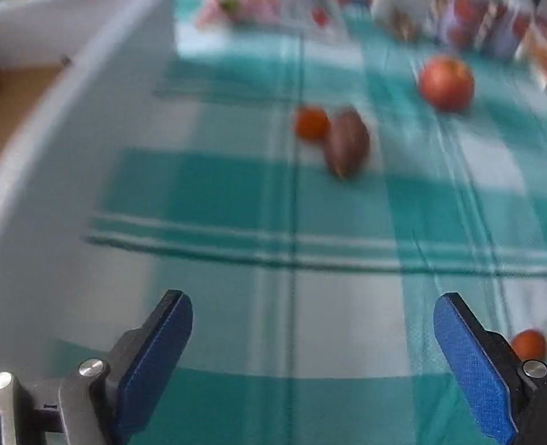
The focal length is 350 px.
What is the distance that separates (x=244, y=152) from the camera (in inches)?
11.72

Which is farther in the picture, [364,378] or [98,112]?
[98,112]

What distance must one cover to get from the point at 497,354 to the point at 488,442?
0.174m

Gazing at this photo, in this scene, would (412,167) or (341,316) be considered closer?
(341,316)

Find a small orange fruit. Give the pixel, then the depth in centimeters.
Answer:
(311, 123), 30.0 centimeters

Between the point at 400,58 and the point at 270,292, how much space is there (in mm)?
369

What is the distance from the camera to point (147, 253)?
240 millimetres

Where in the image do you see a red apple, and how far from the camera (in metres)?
[446,85], 0.332 metres

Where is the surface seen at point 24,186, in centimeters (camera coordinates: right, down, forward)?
(-13.3, -1.6, 15.2)

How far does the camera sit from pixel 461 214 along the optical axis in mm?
275

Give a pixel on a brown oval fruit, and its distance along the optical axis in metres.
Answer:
(348, 150), 0.270 metres

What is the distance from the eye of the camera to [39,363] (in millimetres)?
167

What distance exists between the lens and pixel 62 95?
0.593ft

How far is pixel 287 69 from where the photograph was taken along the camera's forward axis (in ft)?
1.231

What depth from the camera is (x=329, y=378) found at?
20.1 cm

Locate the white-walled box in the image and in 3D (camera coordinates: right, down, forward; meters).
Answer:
(48, 120), at (-0.133, -0.056, 0.168)

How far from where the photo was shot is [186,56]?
38.1 centimetres

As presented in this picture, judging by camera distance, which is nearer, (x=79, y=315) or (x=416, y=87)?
(x=79, y=315)

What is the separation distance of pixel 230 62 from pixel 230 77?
33 mm

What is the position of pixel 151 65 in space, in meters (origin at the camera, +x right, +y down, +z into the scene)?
(-0.122, -0.148, 0.302)

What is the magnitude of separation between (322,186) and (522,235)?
195 millimetres
